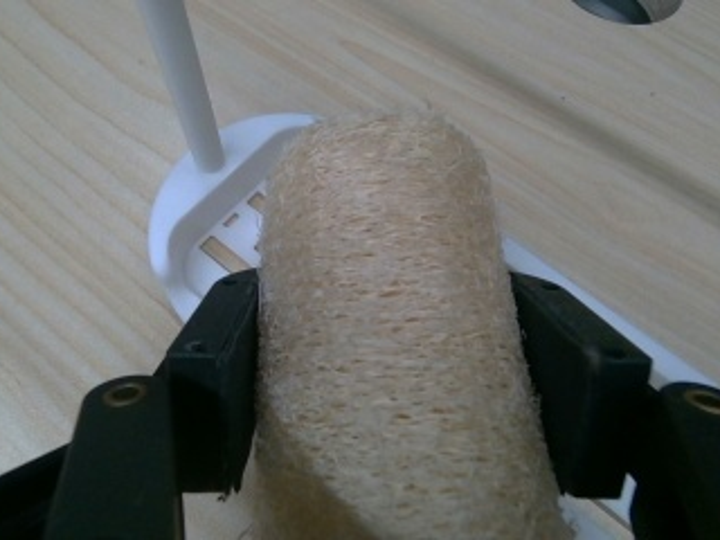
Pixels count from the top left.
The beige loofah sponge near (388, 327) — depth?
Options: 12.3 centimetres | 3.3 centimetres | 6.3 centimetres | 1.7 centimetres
6.3 centimetres
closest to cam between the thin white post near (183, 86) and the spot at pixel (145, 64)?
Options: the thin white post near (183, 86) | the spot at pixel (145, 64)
the thin white post near (183, 86)
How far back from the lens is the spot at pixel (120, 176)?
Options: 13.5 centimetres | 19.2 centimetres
13.5 centimetres
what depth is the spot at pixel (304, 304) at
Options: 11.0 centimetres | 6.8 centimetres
6.8 centimetres
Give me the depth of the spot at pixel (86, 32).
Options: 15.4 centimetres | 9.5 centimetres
15.4 centimetres
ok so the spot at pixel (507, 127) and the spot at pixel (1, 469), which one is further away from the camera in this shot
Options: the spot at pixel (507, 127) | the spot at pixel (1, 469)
the spot at pixel (507, 127)
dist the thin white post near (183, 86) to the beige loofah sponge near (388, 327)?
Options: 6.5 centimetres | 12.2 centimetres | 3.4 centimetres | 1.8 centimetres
6.5 centimetres
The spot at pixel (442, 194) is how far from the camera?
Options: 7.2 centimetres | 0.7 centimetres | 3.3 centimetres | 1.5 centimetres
7.2 centimetres
